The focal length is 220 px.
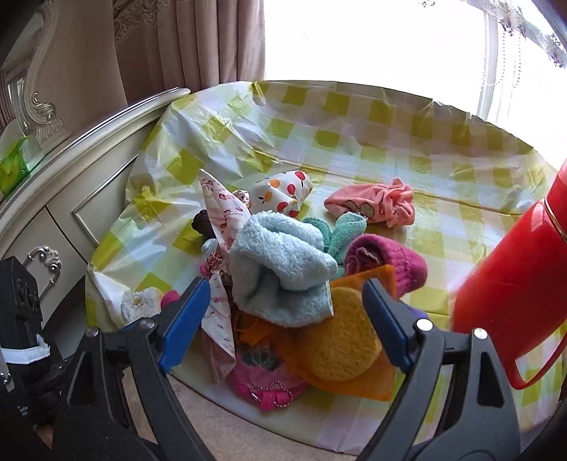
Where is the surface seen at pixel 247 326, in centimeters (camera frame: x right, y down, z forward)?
(-3.2, 8.7, 16.3)

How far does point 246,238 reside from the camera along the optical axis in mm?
142

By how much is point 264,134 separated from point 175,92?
0.731ft

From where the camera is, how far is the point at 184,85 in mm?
399

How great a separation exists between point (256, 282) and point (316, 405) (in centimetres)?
13.1

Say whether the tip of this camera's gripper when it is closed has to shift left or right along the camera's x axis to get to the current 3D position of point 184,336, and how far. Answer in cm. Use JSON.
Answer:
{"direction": "left", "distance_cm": 4.4}

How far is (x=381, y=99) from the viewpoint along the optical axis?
1.394ft

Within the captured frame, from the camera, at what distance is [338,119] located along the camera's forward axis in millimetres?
466

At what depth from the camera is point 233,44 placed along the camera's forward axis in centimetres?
38.3

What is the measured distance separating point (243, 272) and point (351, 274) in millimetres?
89

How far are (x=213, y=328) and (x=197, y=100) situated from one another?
1.363ft

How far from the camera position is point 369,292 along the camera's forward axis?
0.10 m

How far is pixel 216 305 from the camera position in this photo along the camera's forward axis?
158 mm

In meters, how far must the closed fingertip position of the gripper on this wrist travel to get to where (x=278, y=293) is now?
0.03

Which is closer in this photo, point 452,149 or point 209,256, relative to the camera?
point 209,256

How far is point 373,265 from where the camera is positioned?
16.0 centimetres

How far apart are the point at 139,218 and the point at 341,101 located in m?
0.49

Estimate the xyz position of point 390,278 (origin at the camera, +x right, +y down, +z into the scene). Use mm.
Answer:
(74, 41, 139)

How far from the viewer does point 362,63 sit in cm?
46.2

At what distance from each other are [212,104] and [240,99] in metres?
0.10

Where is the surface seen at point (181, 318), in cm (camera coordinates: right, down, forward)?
(-4.4, 4.1, 7.6)

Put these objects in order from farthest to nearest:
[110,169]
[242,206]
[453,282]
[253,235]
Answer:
[110,169]
[453,282]
[242,206]
[253,235]

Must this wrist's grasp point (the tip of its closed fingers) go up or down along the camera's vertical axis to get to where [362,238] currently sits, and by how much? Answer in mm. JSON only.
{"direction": "up", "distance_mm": 22}

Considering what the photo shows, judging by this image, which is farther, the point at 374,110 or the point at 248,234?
the point at 374,110

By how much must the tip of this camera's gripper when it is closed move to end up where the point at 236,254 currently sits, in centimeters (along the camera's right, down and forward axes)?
(-3.7, -1.2, 2.1)

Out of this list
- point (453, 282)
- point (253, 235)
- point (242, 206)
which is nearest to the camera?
point (253, 235)

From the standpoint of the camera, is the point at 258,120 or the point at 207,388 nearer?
the point at 207,388
